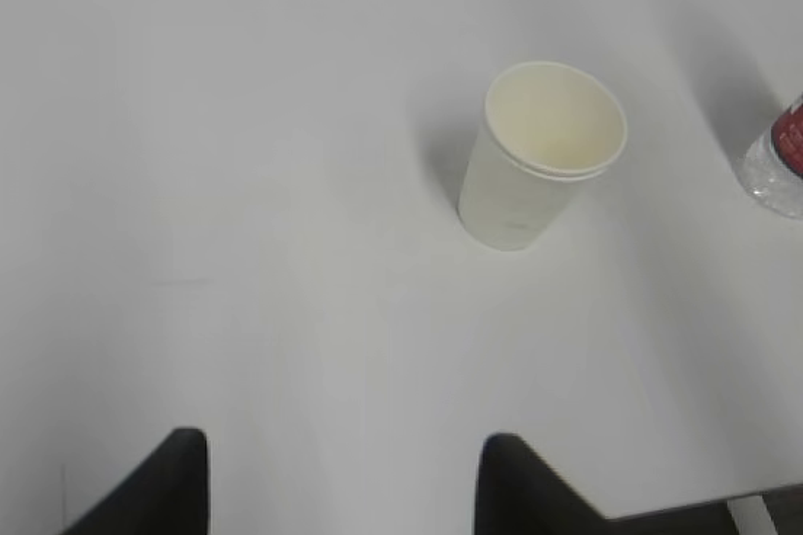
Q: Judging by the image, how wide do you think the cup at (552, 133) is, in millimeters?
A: About 60 mm across.
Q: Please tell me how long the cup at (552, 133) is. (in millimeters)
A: around 95 mm
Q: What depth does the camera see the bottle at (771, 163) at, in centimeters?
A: Maybe 42.3 cm.
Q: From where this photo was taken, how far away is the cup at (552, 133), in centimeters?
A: Maybe 37.1 cm.
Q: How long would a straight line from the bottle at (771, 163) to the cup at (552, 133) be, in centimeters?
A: ~15.2 cm
